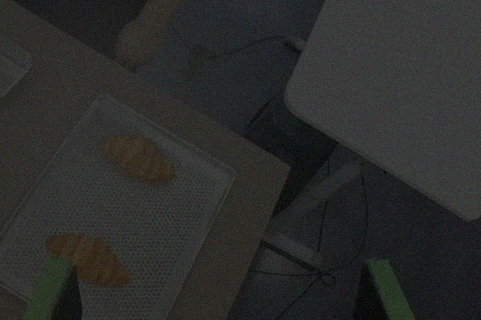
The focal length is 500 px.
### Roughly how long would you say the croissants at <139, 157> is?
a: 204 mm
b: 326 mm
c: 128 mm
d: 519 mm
c

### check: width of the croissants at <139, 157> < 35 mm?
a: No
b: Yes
a

